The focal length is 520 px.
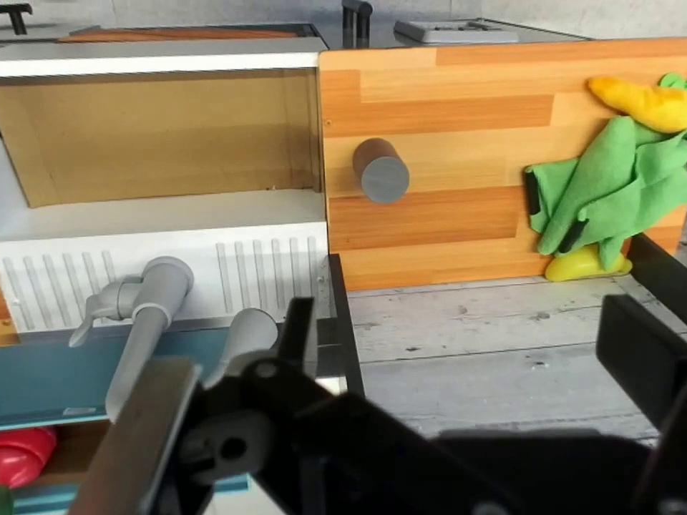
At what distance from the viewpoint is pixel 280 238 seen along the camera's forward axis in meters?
0.537

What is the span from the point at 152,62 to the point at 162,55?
0.039ft

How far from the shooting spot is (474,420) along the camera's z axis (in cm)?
39.7

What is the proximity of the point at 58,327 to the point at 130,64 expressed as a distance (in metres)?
0.288

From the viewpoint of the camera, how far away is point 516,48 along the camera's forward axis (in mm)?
467

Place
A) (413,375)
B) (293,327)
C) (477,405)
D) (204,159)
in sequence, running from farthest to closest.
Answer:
(204,159) → (413,375) → (477,405) → (293,327)

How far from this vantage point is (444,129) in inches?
19.52

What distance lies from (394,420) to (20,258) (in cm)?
55.8

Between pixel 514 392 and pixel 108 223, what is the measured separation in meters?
0.431

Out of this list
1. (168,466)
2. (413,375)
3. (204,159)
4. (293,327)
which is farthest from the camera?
(204,159)

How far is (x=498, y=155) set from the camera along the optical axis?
0.511 m

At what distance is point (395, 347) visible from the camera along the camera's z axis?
0.480 meters

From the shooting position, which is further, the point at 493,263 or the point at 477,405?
the point at 493,263

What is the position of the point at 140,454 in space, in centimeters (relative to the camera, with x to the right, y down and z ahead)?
(-3.4, 3.3, 9.0)

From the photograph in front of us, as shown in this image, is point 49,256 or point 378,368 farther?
point 49,256

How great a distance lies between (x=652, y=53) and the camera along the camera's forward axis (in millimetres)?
477

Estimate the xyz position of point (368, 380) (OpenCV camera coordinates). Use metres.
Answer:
(0.022, 0.105, 0.443)

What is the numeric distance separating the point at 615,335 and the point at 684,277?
38.9 centimetres

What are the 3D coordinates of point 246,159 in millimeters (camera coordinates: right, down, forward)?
(-108, -110, 595)

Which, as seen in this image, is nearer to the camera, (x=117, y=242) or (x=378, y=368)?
(x=378, y=368)

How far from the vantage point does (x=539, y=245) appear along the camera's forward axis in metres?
0.542

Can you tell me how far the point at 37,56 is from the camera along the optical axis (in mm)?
502

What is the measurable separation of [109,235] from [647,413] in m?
0.509
